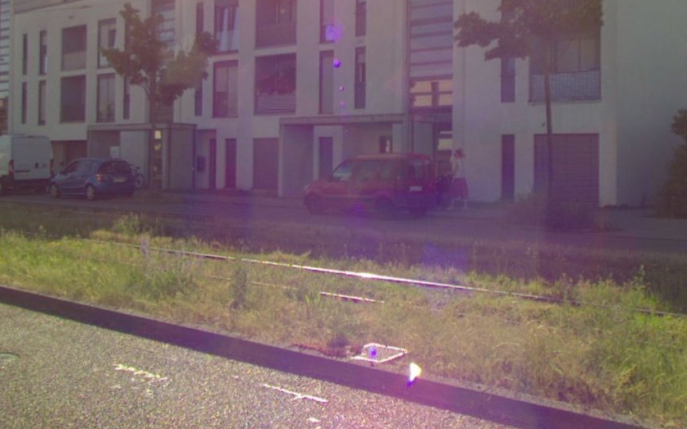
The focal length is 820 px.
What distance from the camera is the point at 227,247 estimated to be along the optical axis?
45.9 feet

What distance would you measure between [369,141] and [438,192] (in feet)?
31.3

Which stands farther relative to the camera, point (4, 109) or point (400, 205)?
point (4, 109)

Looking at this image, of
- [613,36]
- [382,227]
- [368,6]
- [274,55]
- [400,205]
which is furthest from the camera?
[274,55]

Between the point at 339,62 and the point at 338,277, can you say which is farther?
the point at 339,62

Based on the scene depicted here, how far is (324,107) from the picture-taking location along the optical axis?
33.1 meters

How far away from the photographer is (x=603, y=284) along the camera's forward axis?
32.9 ft

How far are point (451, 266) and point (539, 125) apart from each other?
655 inches

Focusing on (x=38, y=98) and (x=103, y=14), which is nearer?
(x=103, y=14)

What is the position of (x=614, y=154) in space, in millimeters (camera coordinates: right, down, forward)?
(8428, -1817, 25460)

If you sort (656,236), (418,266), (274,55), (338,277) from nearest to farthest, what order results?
(338,277) < (418,266) < (656,236) < (274,55)

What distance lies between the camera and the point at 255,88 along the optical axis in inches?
1400

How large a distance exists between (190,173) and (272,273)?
25237mm

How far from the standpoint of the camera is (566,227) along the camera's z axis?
1848 cm

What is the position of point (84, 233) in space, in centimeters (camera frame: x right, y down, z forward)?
(-509, 35, 1624)

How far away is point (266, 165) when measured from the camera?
116 feet

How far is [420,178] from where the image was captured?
21.8 m

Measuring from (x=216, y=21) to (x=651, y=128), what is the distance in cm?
1970

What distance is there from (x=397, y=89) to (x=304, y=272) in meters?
20.5

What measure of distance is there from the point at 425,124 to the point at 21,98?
30.4m

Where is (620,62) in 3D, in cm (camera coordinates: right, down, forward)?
(868, -461, 2537)

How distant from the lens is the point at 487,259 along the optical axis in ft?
41.2

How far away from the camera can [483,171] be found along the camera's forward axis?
93.2ft
